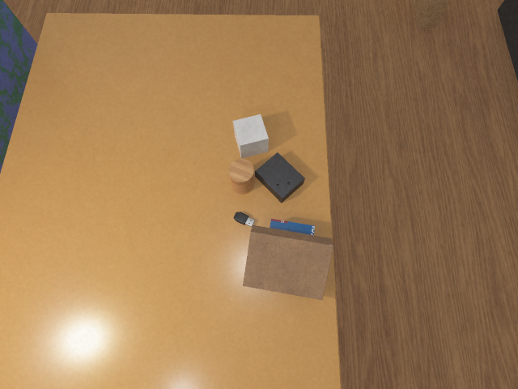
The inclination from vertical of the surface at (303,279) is 56 degrees.
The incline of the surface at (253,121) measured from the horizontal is 0 degrees.
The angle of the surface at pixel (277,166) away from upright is 90 degrees.
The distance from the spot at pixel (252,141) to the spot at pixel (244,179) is 7.2 cm.
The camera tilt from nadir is 20 degrees.
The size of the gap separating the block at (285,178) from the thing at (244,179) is 0.5 cm.
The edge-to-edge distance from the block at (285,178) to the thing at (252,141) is 2.0 cm.
